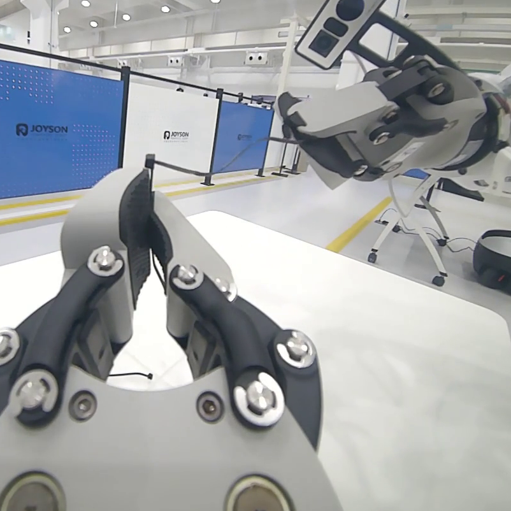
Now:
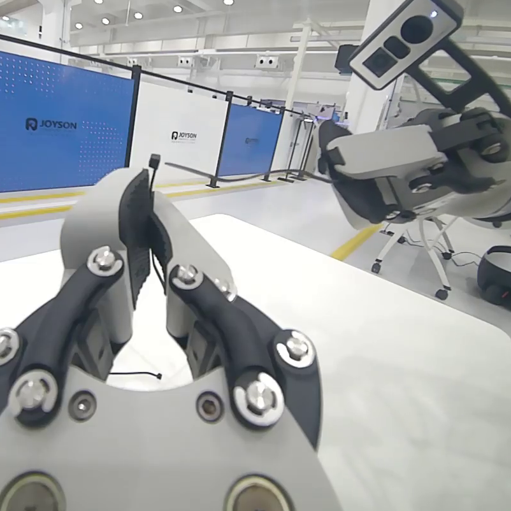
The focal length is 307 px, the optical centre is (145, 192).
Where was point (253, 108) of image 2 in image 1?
[244, 105]
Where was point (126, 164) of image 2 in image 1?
[120, 165]
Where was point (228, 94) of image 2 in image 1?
[218, 92]
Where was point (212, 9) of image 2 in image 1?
[199, 8]
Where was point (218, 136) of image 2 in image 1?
[210, 133]
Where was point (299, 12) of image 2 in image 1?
[286, 7]
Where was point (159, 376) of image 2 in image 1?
[150, 376]
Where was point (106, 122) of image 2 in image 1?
[98, 124]
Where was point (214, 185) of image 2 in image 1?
[208, 182]
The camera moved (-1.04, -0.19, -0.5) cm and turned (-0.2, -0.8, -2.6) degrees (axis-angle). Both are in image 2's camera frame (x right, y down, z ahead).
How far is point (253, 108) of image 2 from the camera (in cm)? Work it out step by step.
Match in image 1: (244, 105)
Lens distortion: small
With the camera's turn undone = (244, 105) rotated by (0.2, 0.8, 2.6) degrees = (253, 108)
Disparity in x = 253 − 253 = 0 px, too small to triangulate
Depth by eye ≈ 365.1 cm
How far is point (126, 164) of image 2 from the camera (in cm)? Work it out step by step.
Match in image 1: (120, 165)
Lens distortion: small
With the camera's turn undone = (120, 165) rotated by (0.2, 0.8, 2.6) degrees = (126, 163)
Disparity in y = 163 − 164 = -1 px, too small to triangulate
Depth by eye ≈ 274.1 cm
